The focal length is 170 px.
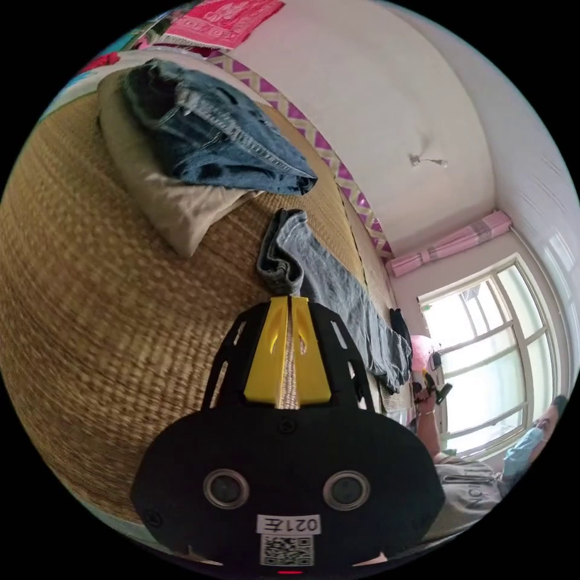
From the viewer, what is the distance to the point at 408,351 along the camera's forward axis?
0.977 m

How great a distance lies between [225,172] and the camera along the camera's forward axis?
0.614 feet

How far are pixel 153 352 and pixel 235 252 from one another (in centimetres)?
17.2

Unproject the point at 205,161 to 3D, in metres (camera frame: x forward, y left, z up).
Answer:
(0.147, 0.103, 0.155)

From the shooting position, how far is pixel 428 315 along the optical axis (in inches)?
78.76

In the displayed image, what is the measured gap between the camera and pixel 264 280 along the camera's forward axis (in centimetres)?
25.8

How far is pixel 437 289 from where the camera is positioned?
76.43 inches

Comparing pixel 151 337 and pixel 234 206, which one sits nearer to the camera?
pixel 151 337

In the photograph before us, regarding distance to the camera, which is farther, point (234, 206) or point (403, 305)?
point (403, 305)

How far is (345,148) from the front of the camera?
1.430 meters

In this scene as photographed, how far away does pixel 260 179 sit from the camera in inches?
10.91

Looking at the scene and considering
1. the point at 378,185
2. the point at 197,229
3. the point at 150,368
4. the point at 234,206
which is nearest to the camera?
the point at 150,368

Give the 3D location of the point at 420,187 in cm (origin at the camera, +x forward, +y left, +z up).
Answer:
(161.5, -167.8, 141.0)

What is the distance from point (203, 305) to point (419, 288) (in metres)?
2.780

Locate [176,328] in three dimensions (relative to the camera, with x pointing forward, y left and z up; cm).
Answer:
(15.1, 12.1, -3.6)

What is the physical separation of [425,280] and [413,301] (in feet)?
1.320

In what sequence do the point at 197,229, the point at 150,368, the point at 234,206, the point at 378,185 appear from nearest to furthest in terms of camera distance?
the point at 150,368 < the point at 197,229 < the point at 234,206 < the point at 378,185

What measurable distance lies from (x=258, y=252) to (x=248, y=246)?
21 millimetres

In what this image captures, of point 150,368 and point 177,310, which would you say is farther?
point 177,310

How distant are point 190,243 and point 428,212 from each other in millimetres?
2944

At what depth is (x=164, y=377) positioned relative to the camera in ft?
0.405

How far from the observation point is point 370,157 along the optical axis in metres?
1.474

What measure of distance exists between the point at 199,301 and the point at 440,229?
3249mm
